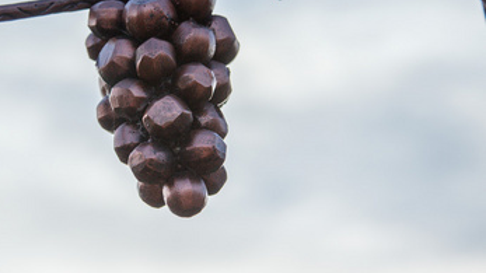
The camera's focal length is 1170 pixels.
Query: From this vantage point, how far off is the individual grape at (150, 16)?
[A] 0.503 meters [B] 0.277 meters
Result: A
